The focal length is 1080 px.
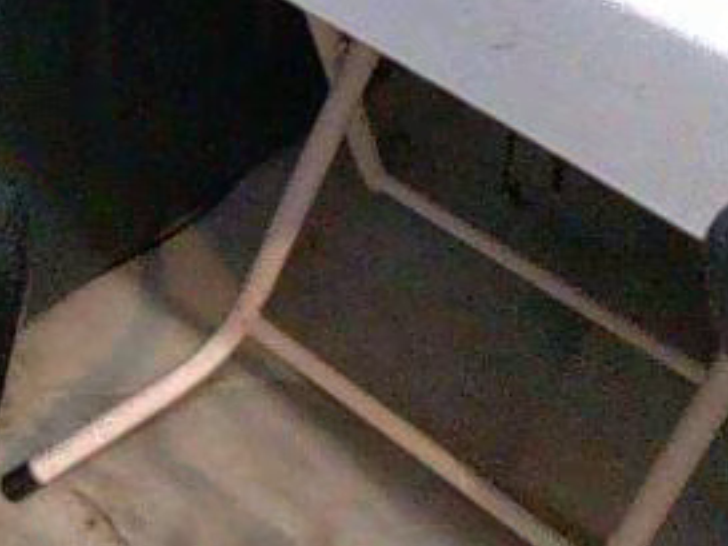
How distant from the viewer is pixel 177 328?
1.096 meters

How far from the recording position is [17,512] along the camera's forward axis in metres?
0.940

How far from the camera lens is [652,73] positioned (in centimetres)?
20.8

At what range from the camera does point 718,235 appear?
0.339ft

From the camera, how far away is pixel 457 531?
99.4cm

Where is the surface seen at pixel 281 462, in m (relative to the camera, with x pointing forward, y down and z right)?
(1.012, 0.169, -0.077)

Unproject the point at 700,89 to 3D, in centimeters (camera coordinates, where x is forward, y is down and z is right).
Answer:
(20.4, -3.4, 6.2)

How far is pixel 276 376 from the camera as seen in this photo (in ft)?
3.531

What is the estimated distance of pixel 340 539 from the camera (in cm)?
97.1

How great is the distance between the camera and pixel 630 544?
0.786 meters

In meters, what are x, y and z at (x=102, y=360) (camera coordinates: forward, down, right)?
(1.055, 0.084, -0.253)

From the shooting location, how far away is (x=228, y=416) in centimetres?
103.6
